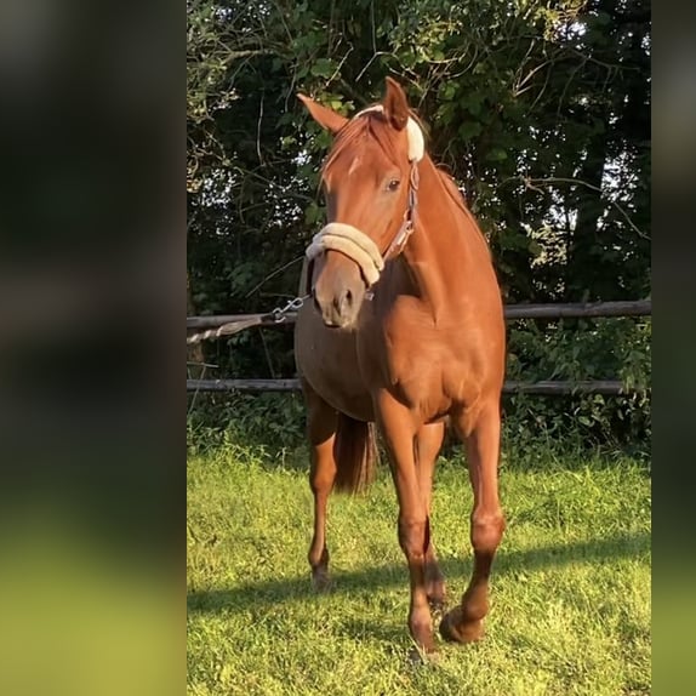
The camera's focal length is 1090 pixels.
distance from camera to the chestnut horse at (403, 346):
3887 millimetres.
